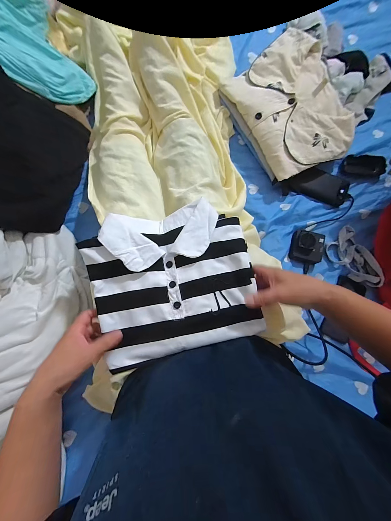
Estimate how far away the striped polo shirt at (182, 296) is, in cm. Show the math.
Edge pixels: (94, 300), (250, 261)
Actual span: about 28.9 cm
Span in the image = sqrt((250 - 94)^2 + (300 - 261)^2) = 161 px
Focal length: about 200 px
Distance from the camera = focal length * actual span / span in the image = 200 * 28.9 / 161 = 35.9 cm
